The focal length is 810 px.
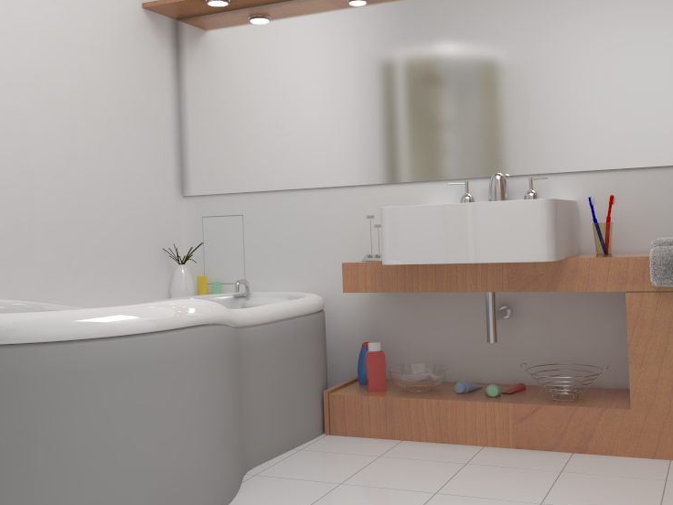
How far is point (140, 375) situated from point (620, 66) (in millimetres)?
2163

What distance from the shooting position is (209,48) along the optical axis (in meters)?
3.98

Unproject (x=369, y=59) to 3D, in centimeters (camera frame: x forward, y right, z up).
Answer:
(361, 15, 86)

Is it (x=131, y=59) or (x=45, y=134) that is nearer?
(x=45, y=134)

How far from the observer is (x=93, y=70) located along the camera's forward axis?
11.6 feet

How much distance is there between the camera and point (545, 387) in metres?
3.07

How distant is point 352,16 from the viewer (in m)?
3.64

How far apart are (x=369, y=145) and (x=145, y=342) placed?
168cm

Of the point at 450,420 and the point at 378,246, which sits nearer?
the point at 450,420

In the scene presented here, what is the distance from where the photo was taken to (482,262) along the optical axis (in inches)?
113

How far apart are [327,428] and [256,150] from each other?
4.46 ft

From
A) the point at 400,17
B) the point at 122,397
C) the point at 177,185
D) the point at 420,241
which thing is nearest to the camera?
the point at 122,397

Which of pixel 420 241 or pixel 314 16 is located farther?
pixel 314 16

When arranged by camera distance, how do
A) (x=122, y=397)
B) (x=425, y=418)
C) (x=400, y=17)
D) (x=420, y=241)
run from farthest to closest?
(x=400, y=17) > (x=425, y=418) > (x=420, y=241) > (x=122, y=397)

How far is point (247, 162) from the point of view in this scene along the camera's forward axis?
12.8 ft

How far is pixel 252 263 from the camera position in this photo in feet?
12.9

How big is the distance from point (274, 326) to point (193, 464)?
0.80m

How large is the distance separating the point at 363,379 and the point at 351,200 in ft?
2.62

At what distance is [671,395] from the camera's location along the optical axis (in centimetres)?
279

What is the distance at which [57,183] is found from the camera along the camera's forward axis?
333cm

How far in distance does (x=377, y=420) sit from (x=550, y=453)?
27.4 inches

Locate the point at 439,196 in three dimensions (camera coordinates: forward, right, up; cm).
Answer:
(350, 45, 24)

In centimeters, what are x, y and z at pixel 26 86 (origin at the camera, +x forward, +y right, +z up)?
(319, -121, 65)
